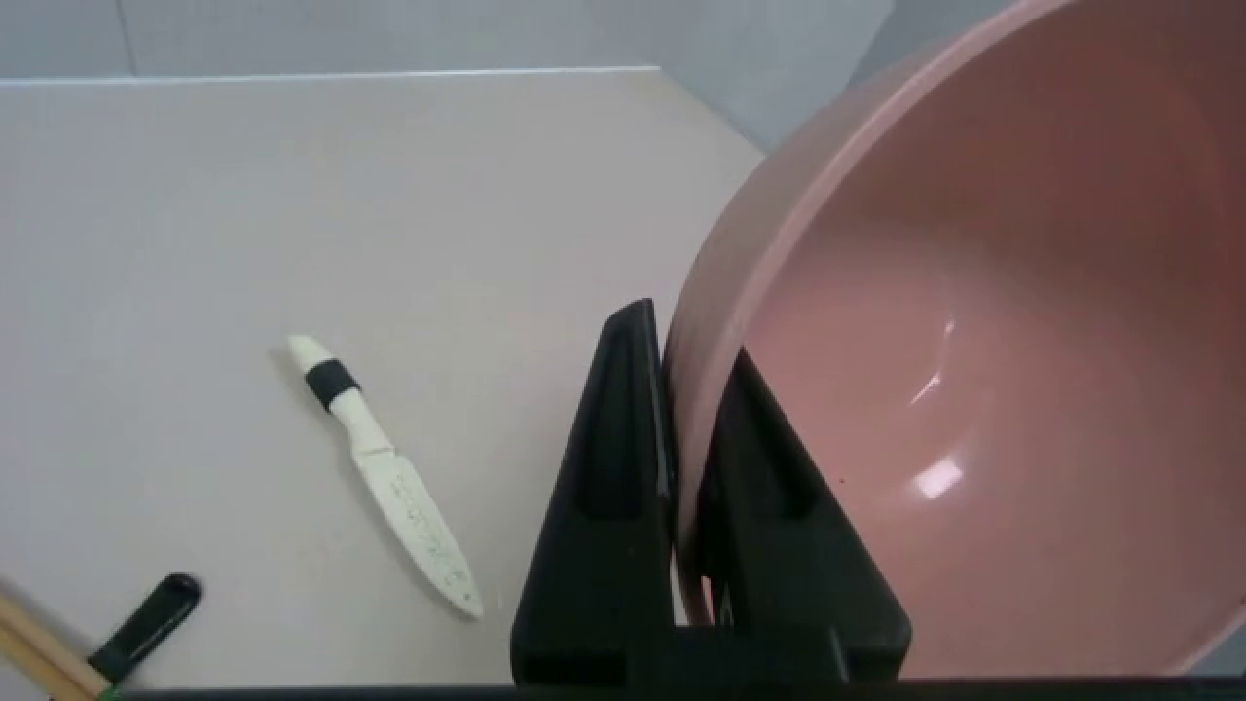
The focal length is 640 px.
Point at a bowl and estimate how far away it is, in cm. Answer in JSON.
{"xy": [974, 351], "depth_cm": 16.2}
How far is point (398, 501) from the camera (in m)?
0.321
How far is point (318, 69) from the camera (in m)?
0.521
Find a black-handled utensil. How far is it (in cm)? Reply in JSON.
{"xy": [146, 624], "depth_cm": 25.2}
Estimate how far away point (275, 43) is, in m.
0.489
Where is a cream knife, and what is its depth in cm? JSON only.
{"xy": [384, 478], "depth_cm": 32.5}
